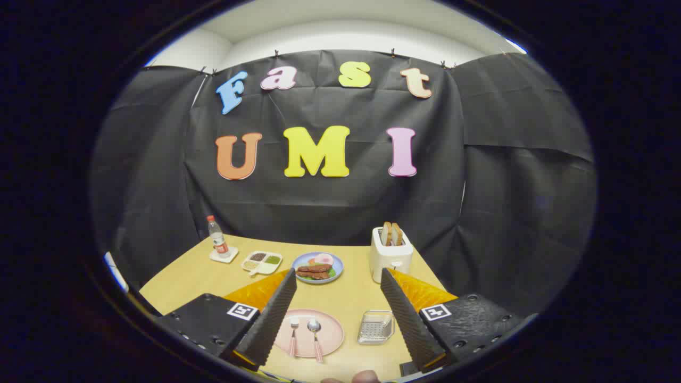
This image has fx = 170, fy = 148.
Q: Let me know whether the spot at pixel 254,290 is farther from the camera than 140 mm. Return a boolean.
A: false
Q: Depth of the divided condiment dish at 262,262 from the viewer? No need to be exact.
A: 571 mm
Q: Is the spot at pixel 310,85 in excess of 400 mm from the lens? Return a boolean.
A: true
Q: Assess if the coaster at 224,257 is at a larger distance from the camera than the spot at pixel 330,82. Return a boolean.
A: false
